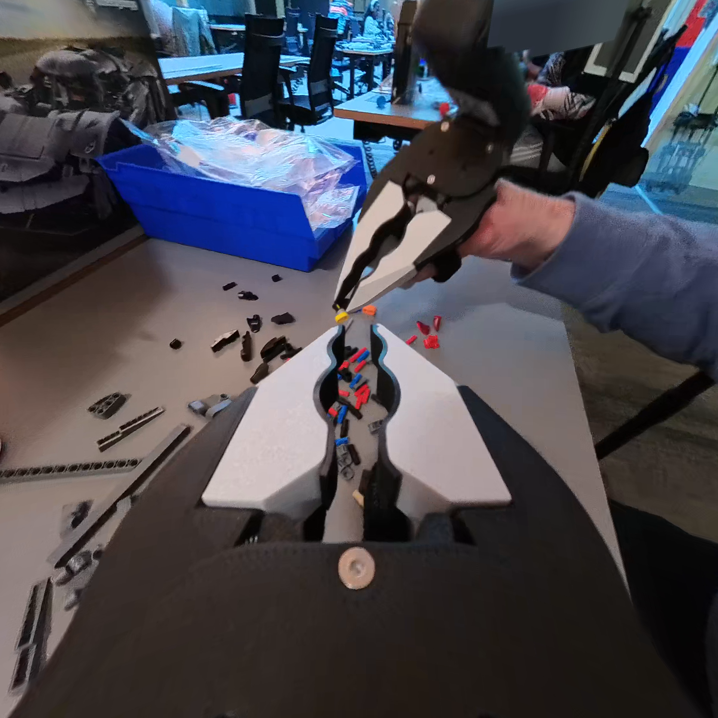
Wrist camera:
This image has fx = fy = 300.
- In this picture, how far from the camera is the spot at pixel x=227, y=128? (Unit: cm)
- 46 cm.
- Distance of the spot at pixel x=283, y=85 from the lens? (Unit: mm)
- 2717 mm.
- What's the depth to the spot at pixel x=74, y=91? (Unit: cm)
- 36 cm.
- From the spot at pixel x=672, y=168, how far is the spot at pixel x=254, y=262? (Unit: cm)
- 440 cm.
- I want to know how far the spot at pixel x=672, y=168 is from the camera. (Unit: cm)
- 293 cm.
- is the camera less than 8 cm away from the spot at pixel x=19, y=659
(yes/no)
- No.
